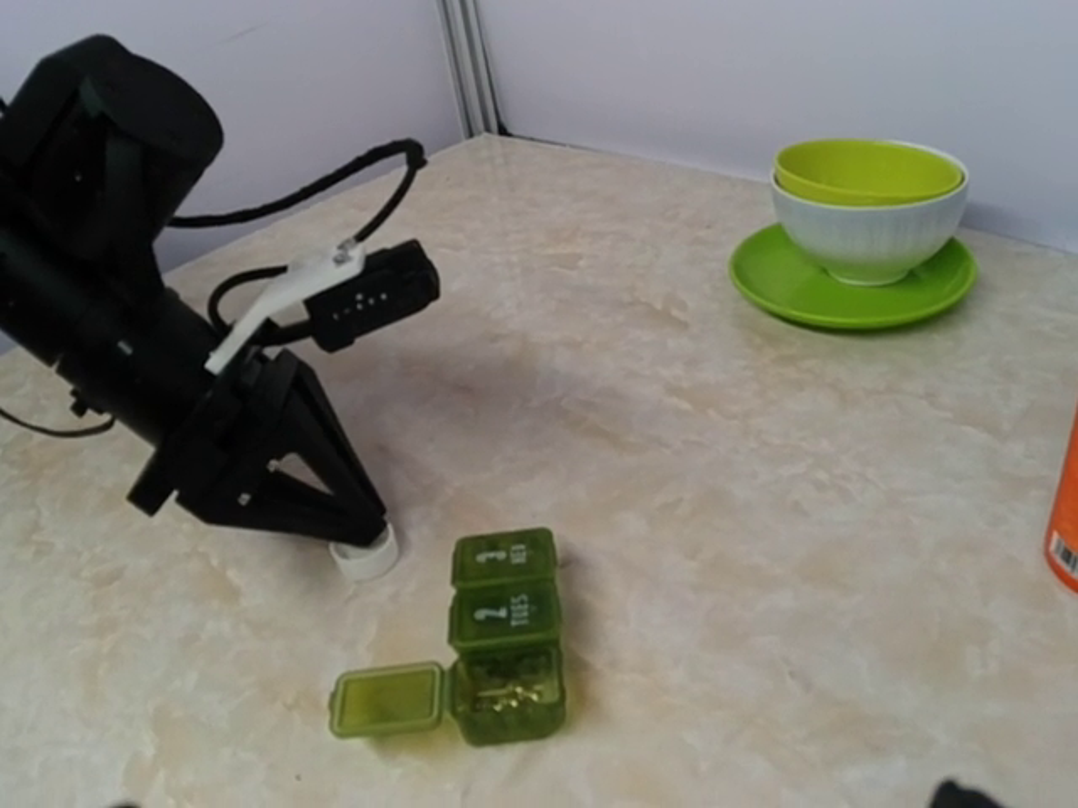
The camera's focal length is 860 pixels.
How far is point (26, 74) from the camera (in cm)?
65.2
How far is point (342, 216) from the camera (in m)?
0.79
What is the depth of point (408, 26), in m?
0.89
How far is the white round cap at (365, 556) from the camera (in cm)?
38.2
